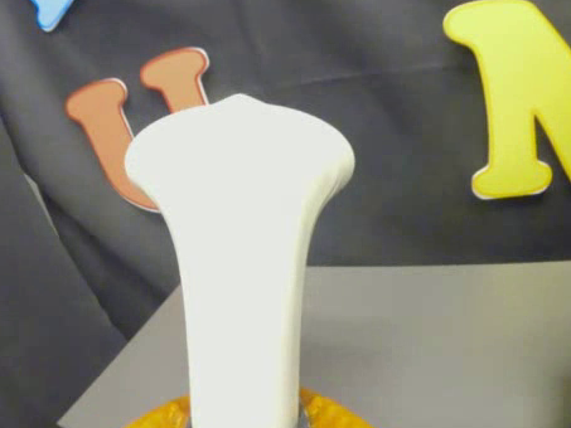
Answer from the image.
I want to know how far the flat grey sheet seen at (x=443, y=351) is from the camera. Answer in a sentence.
In this image, the depth of the flat grey sheet seen at (x=443, y=351) is roughly 29.3 cm.
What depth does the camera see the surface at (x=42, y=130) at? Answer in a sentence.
The image puts the surface at (x=42, y=130) at a depth of 62.6 cm.
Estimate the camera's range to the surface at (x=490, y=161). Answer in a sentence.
The camera is separated from the surface at (x=490, y=161) by 49.7 cm.
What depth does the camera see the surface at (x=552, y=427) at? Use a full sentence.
The camera's distance to the surface at (x=552, y=427) comes out to 19.3 cm.
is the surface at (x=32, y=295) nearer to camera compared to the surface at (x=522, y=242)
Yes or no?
no
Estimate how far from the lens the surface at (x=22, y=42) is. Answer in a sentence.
The z-distance from the camera to the surface at (x=22, y=42) is 55.6 cm.
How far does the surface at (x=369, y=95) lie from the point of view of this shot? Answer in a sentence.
Judging by eye, the surface at (x=369, y=95) is 51.3 cm from the camera.
